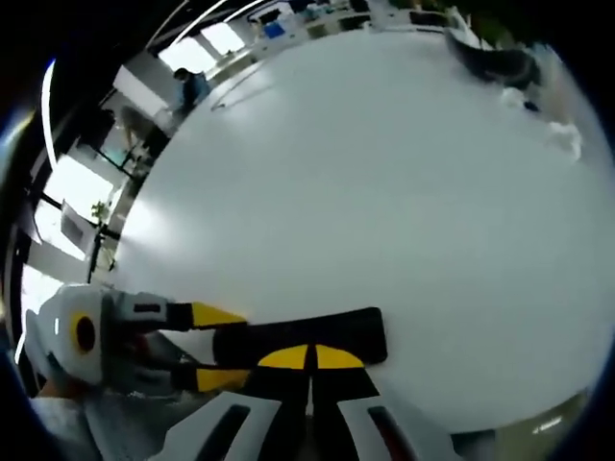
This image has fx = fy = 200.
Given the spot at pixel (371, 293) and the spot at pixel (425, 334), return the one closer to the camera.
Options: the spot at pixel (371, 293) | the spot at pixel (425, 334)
the spot at pixel (425, 334)
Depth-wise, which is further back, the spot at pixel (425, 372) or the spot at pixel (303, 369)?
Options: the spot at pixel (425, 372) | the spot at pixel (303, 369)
the spot at pixel (425, 372)
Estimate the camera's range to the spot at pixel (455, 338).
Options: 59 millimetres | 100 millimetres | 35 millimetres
100 millimetres
